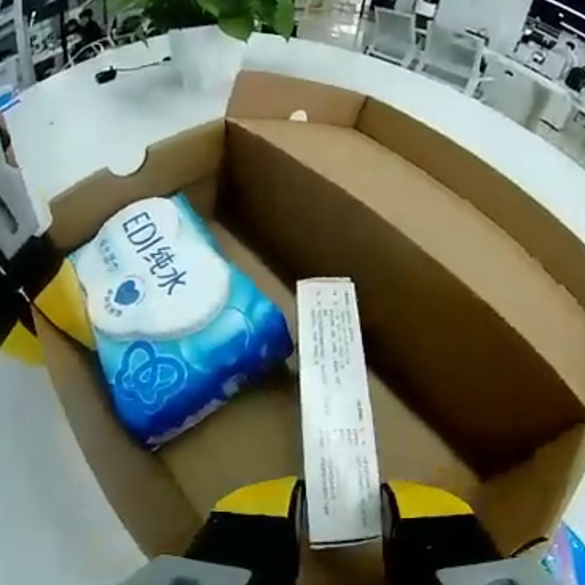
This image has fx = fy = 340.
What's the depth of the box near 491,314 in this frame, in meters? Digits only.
0.132
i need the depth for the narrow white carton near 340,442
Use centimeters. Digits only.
12.5
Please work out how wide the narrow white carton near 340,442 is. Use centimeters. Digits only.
2.8
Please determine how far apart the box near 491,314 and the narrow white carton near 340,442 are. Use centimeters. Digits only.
8.2
